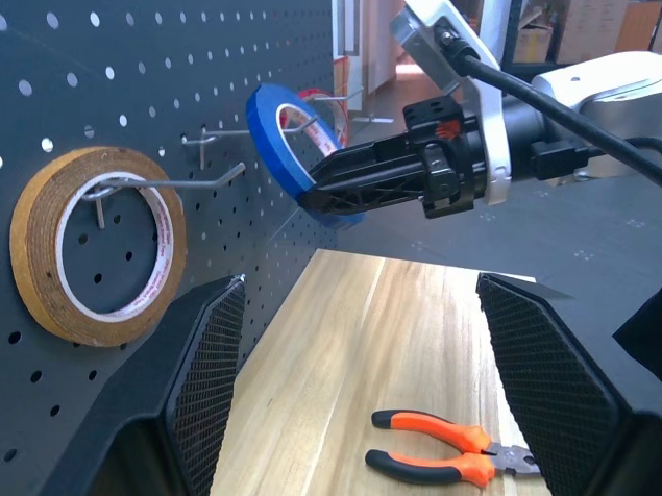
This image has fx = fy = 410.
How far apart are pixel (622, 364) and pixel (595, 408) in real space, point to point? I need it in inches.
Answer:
Roughly 0.3 inches.
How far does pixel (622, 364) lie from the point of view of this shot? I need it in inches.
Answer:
About 2.5 inches.
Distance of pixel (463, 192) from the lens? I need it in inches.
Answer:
It's 9.3 inches away.
